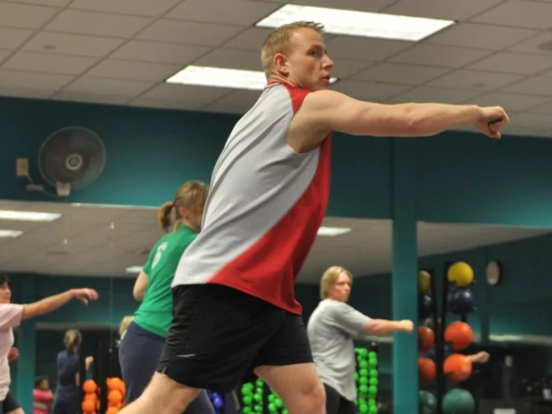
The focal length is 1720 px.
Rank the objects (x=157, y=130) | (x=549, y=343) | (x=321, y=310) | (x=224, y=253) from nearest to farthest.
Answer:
1. (x=224, y=253)
2. (x=321, y=310)
3. (x=157, y=130)
4. (x=549, y=343)

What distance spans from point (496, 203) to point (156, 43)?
17.2 ft

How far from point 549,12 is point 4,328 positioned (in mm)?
3804

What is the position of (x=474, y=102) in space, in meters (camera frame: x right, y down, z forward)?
(1.60, -0.84, 13.86)

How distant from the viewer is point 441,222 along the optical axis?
50.4 ft

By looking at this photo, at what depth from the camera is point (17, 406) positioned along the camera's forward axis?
991cm

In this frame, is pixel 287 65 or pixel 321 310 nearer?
pixel 287 65

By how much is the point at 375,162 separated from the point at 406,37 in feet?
12.8

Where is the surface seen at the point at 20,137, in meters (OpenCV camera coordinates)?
(-2.00, -0.55, 13.40)

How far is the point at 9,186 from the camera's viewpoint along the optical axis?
1333cm

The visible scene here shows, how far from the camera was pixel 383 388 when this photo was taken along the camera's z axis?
15.8 meters

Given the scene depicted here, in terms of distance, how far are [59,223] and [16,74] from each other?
1.90 meters

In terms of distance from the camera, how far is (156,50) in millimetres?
11534

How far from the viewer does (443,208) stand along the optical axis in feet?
50.4

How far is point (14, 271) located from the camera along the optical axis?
13.9 m

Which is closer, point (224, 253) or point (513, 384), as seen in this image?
point (224, 253)

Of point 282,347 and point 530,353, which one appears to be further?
point 530,353

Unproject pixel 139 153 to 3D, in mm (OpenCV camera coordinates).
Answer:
(-1106, -432, 13904)

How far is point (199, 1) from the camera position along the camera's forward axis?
10111 mm

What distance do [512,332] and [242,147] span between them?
14.4 m

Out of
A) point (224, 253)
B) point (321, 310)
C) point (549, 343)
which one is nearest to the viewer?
point (224, 253)

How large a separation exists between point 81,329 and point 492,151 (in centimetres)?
422

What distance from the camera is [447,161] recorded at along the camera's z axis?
15441mm
